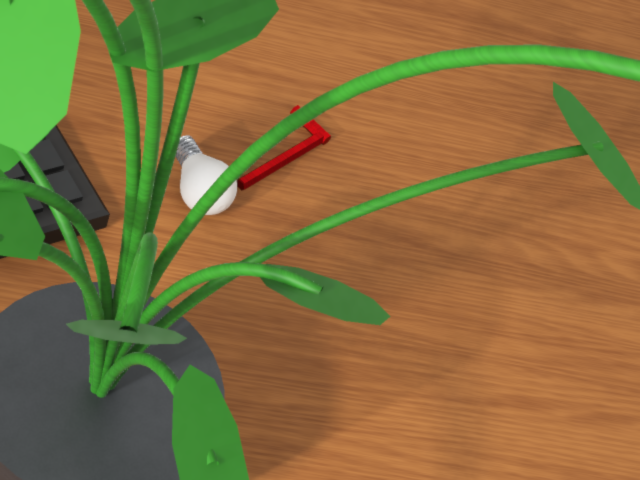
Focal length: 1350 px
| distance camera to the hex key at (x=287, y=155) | 661 millimetres |
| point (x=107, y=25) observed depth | 303 millimetres |
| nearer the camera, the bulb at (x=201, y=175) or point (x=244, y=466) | Point (x=244, y=466) |
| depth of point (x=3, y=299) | 571 millimetres |
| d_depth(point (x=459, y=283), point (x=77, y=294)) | 164 millimetres |
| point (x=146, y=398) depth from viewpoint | 469 millimetres |
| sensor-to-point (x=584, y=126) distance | 471 millimetres |
